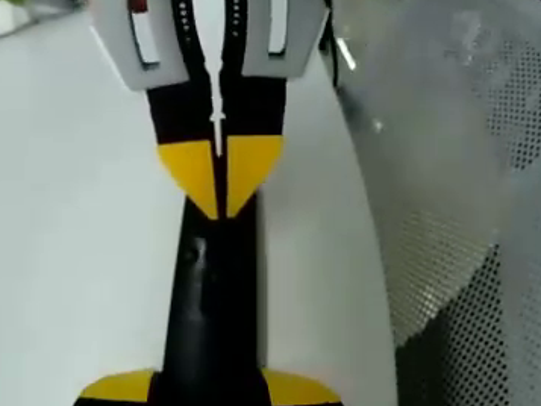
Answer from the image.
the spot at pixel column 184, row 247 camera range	0.161m.
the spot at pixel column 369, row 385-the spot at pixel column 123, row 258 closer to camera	The spot at pixel column 369, row 385.
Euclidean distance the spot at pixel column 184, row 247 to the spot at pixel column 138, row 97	0.162m.
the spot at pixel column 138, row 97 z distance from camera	0.252m.
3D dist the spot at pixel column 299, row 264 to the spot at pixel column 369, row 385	0.074m.
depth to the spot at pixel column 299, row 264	0.170m.
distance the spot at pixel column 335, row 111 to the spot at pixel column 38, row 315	0.254m.
